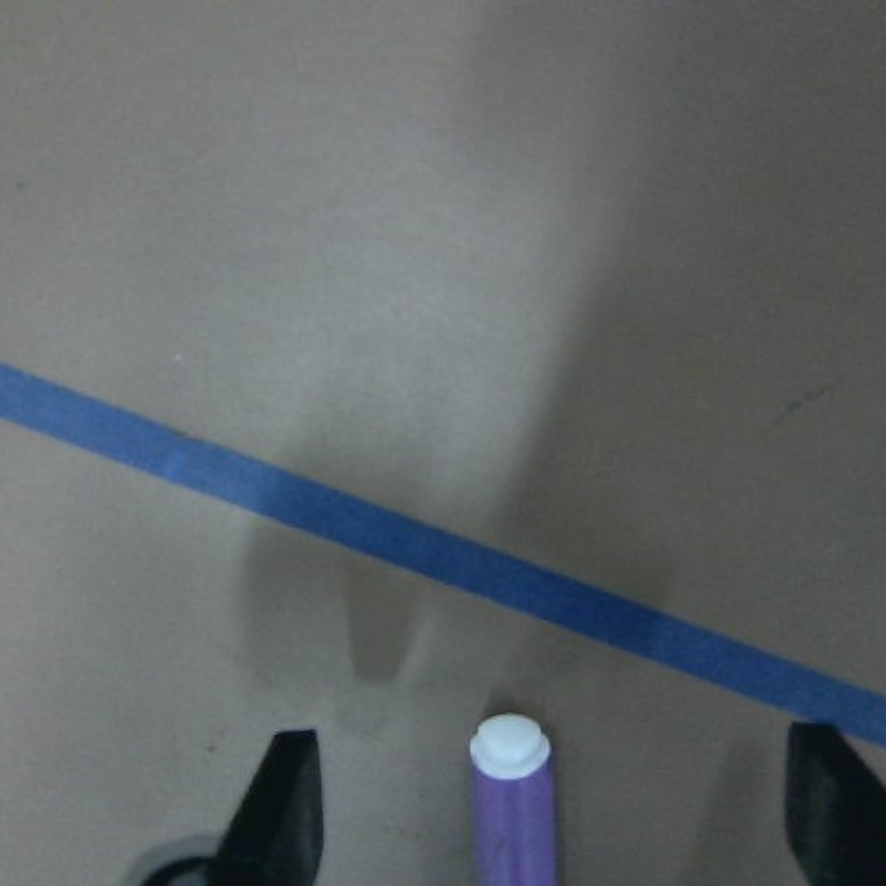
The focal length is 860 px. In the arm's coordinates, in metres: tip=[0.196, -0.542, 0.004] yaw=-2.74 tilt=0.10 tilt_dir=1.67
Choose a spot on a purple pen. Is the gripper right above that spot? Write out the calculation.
Purple pen: pixel (508, 746)
Going straight down, the gripper lands at: (549, 753)
Offset right in the picture ≈ -0.007 m
Offset up in the picture ≈ 0.002 m
Picture right, in the arm's axes = (cos(yaw), sin(yaw)) = (cos(-2.74), sin(-2.74)) = (-0.920, -0.391)
Picture up, in the arm's axes = (-sin(yaw), cos(yaw)) = (0.391, -0.920)
Move = offset right × picture right + offset up × picture up = -0.007 × (-0.920, -0.391) + 0.002 × (0.391, -0.920) = (0.007, 0.001) m
New position = tip + move = (0.196, -0.542) + (0.007, 0.001) = (0.203, -0.541) m
Length of the move = √(0.007² + 0.001²) = 0.007 m
Lined up (within 0.02 m)? 0.007 < 0.02, so yes
